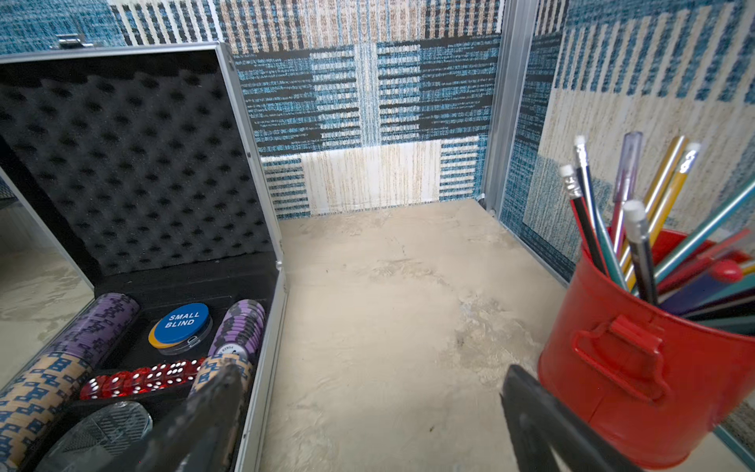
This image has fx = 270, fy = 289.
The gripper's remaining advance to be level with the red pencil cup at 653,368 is 0.031 m.
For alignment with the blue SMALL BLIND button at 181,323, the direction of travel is left.
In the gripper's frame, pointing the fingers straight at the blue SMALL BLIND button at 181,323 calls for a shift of 0.199 m left and 0.111 m down.
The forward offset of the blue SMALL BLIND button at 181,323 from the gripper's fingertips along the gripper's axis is 0.142 m.
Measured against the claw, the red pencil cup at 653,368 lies right.
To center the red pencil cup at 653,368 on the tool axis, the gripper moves 0.142 m right and 0.030 m down.
